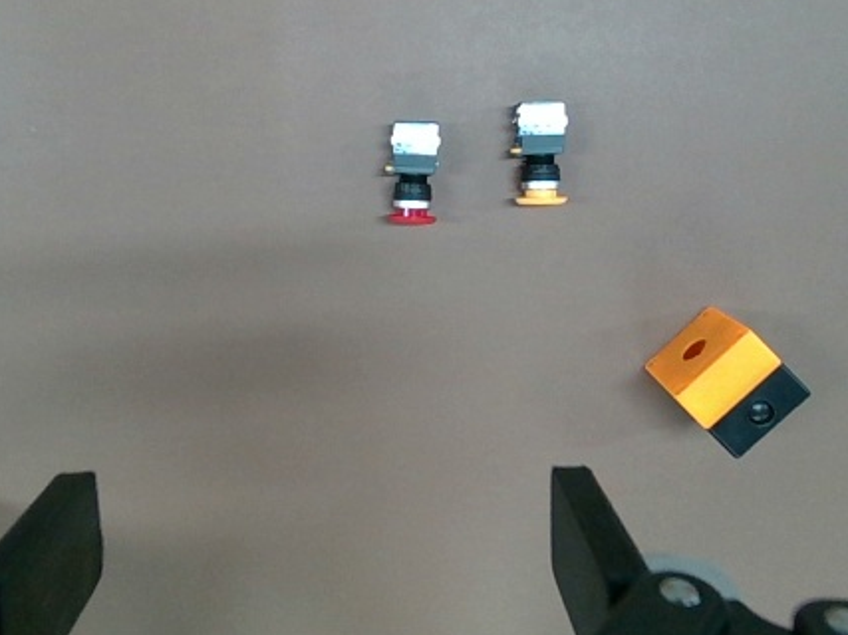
Prompt: A stop to keep the red-capped button at <414, 169> from being shoved away by the gripper should go on which side of the red-capped button at <414, 169>, left or right, in the camera's view? Return JSON.
Response: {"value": "right"}

Prompt: In the camera view, is neither 'the gripper is left of the yellow-capped button at <541, 149>' nor 'the yellow-capped button at <541, 149> is right of the gripper' false? Return JSON.
Response: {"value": "yes"}

Prompt: Which side of the gripper, from the camera's view, would an incorrect description put the red-capped button at <414, 169> on, left or right? Return JSON.
Response: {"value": "left"}

Prompt: From the wrist camera's view, if the gripper slides left, is it moving toward or away from the yellow-capped button at <541, 149>? Return JSON.
Response: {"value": "away from"}

